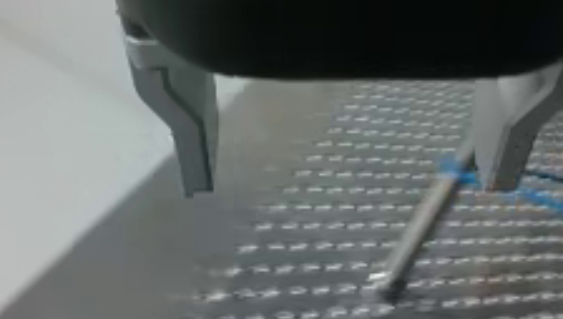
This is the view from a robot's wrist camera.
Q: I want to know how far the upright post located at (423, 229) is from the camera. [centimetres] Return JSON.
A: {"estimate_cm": 35.8}
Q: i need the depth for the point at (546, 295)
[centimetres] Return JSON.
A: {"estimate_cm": 42.8}
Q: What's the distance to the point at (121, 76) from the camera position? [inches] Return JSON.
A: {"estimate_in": 61.1}
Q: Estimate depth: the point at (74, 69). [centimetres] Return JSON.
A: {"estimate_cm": 158.4}
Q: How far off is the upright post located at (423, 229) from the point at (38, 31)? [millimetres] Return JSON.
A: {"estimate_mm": 1371}
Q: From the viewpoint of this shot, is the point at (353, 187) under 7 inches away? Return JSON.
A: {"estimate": false}
